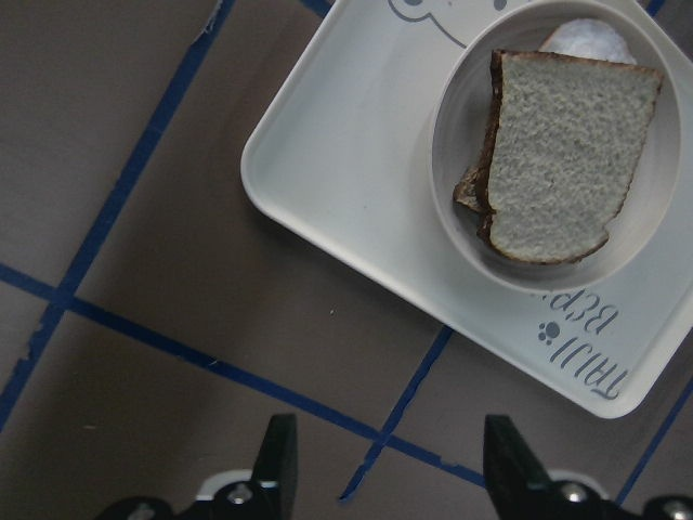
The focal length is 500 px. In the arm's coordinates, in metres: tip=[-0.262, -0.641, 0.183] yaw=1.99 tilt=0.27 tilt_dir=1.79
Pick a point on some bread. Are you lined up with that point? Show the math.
Bread: pixel (547, 184)
Spot straight below the gripper: (295, 303)
Gap right in the image: about 0.151 m
Gap up in the image: about 0.076 m
Image right, in the arm's axes = (cos(yaw), sin(yaw)) = (cos(1.99), sin(1.99)) = (-0.407, 0.913)
Image up, in the arm's axes = (-sin(yaw), cos(yaw)) = (-0.913, -0.407)
Move = gap right * image right + gap up * image up = 0.151 * (-0.407, 0.913) + 0.076 * (-0.913, -0.407) = (-0.131, 0.107) m
Goal = tip + move = (-0.262, -0.641) + (-0.131, 0.107) = (-0.393, -0.534) m
Distance to move = sqrt((-0.131)^2 + 0.107^2) = 0.169 m
Lined up (within 0.02 m)? 0.169 >= 0.02, so no
